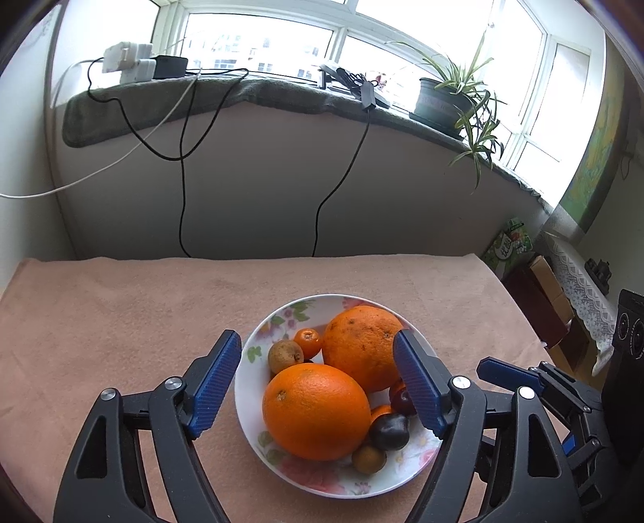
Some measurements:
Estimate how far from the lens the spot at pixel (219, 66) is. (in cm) 74.9 cm
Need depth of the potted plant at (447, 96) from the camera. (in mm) 373 mm
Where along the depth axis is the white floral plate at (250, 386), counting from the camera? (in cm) 15.7 cm
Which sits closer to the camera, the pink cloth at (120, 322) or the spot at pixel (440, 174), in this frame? the pink cloth at (120, 322)
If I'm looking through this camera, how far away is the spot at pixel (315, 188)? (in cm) 39.2 cm
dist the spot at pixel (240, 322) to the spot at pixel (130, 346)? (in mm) 112 mm
